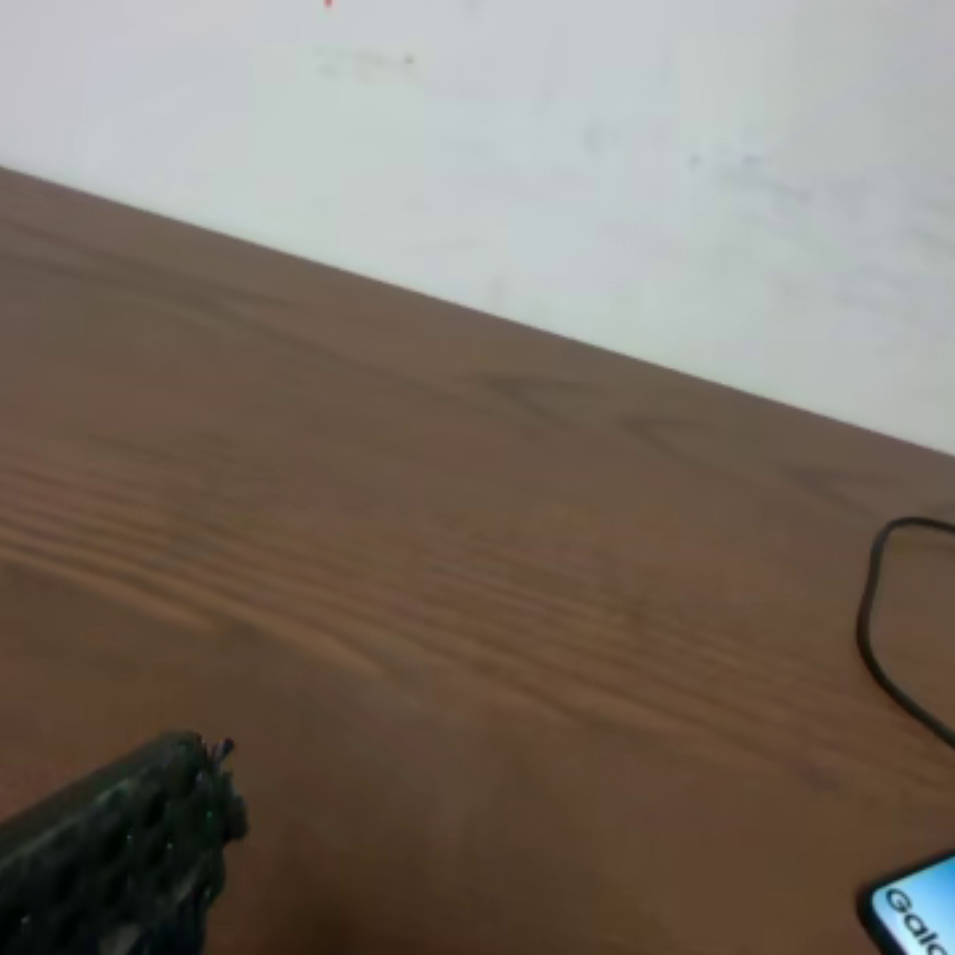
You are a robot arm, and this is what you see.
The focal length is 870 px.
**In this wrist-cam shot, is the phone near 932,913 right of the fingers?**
yes

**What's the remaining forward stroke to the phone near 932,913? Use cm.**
12.4 cm

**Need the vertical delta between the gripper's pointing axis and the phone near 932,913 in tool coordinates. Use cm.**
down 18.6 cm

